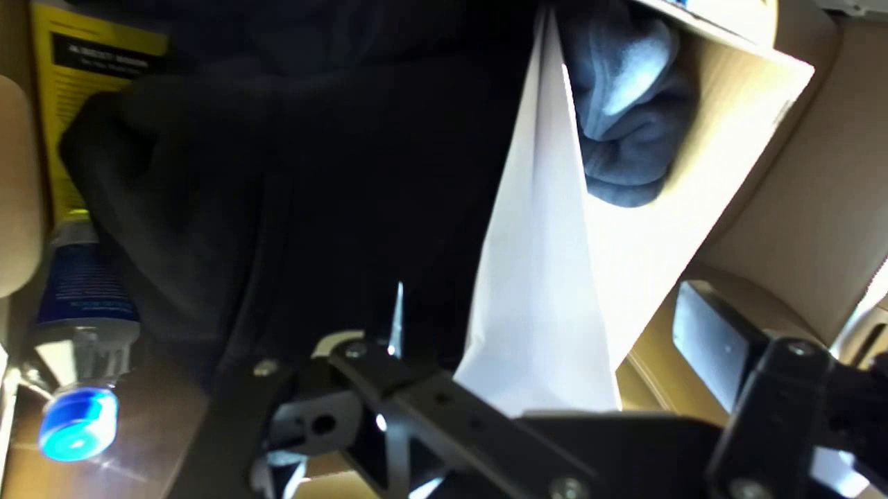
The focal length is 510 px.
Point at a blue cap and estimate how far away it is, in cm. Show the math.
Location: (80, 425)
Endpoints: (78, 387), (78, 461)
Size in the image = 461 - 387 = 74 px
True size ≈ 3.8 cm
Depth = focal length * true size / size in the image = 510 * 3.8 / 74 = 26.2 cm
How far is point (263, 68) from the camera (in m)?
0.255
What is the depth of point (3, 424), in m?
0.272
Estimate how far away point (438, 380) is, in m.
0.096
